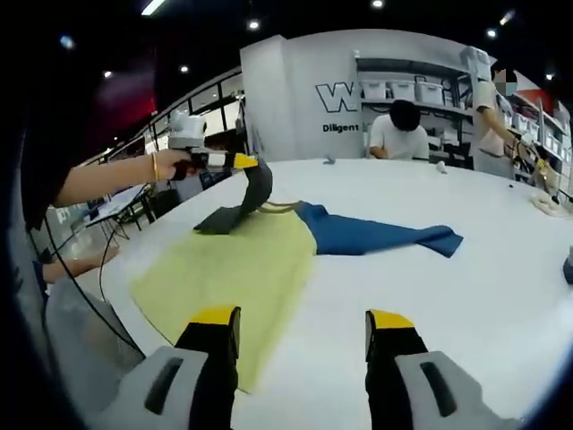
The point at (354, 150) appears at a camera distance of 250.2 centimeters.
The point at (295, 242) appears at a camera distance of 36.5 centimeters.
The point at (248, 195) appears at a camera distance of 39.2 centimeters.
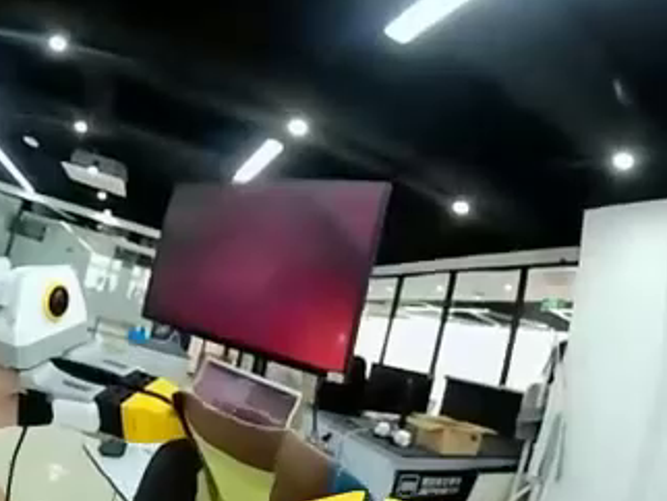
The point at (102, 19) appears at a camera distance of 250.0 centimeters.
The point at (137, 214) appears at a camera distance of 563.7 centimeters.
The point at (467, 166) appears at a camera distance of 326.6 centimeters.
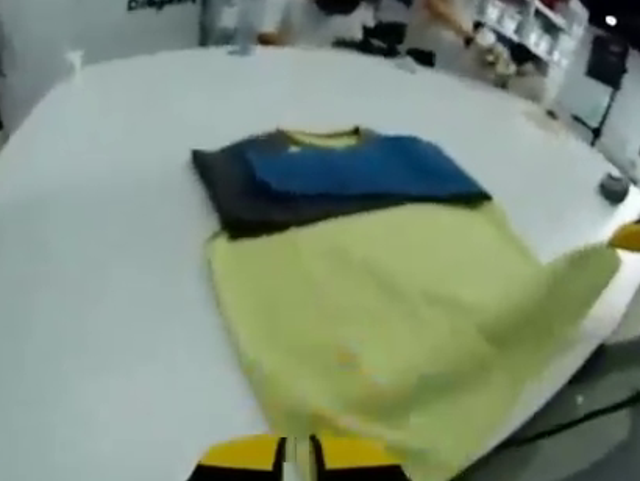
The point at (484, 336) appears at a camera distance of 24.7 centimeters.
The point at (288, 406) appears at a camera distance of 17.9 centimeters.
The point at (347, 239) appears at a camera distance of 29.9 centimeters.
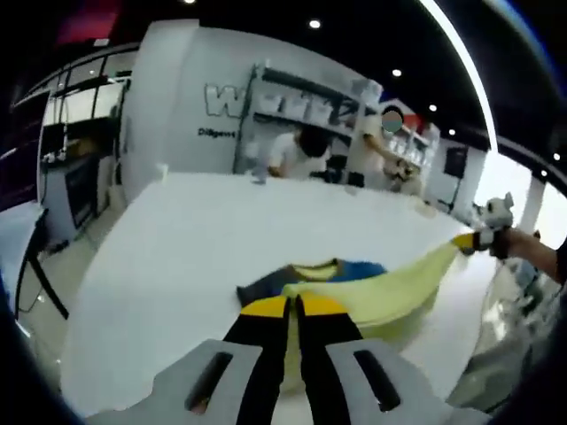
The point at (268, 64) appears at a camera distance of 163.2 centimeters.
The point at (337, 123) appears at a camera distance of 290.3 centimeters.
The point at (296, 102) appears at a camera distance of 200.3 centimeters.
